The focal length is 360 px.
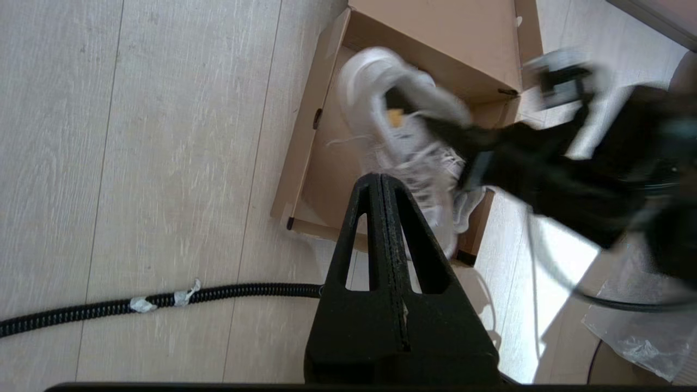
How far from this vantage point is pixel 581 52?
2.680 feet

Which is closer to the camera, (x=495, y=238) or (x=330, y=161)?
(x=330, y=161)

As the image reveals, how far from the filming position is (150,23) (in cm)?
48.7

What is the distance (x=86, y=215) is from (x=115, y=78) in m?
0.19

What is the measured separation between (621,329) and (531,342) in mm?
332

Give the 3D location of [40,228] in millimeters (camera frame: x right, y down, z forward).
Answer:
(-406, 36, 470)

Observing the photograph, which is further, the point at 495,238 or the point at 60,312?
the point at 495,238

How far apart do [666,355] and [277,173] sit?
1110 mm

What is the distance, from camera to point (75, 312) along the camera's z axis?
1.602 ft

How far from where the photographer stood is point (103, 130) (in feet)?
1.59

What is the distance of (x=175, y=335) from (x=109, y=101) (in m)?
0.36

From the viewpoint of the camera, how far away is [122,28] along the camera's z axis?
1.561 feet

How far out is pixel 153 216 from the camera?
52.2cm

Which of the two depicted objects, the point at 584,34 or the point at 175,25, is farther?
the point at 584,34

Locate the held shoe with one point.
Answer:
(381,92)

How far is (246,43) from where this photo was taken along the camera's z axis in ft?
1.76

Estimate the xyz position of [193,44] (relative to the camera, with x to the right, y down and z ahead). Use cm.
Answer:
(-22.2, -22.5, 51.1)

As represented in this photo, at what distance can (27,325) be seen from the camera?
0.47 meters

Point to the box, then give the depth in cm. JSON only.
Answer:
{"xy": [305, 164], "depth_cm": 47.7}
